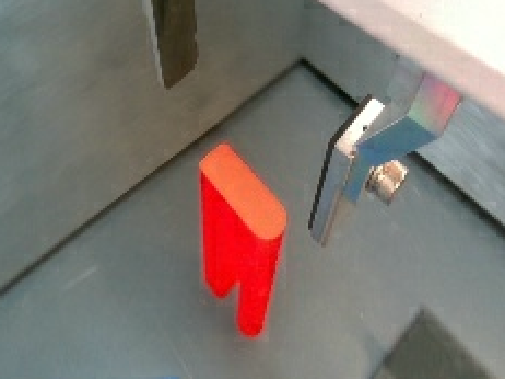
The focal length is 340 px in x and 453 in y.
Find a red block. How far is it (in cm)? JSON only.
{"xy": [243, 224], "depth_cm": 17.0}
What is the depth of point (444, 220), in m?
0.294
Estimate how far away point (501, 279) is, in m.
0.270
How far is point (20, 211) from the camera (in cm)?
25.1
